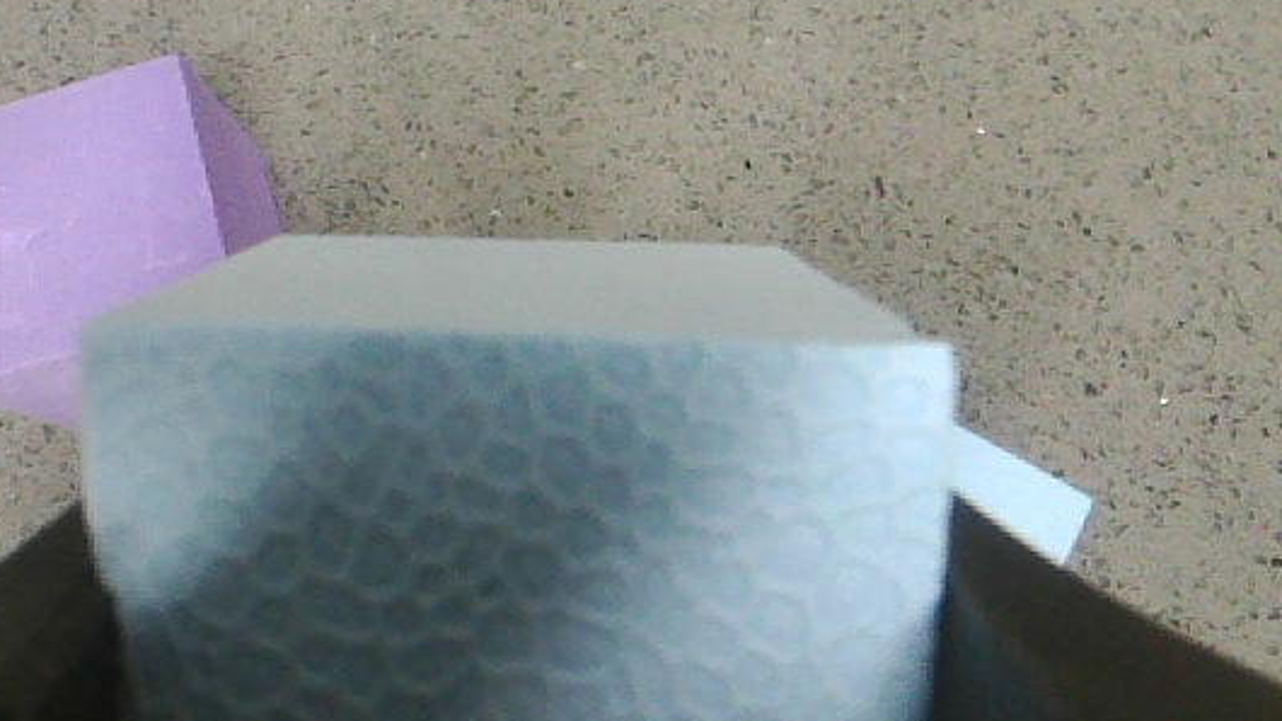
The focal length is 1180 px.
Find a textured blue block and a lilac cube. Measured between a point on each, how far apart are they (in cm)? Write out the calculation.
Textured blue block: pixel (472, 581), depth: about 8.2 cm
Lilac cube: pixel (97, 189), depth: about 24.7 cm
Gap across the image: about 8.9 cm
Depth gap = 24.7 - 8.2 = 16.5 cm
Straight-line distance = sqrt(gap across the image^2 + depth gap^2) = sqrt(8.9^2 + 16.5^2) = 18.7 cm
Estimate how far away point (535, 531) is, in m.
0.08
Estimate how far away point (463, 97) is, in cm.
31.3
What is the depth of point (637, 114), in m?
0.31
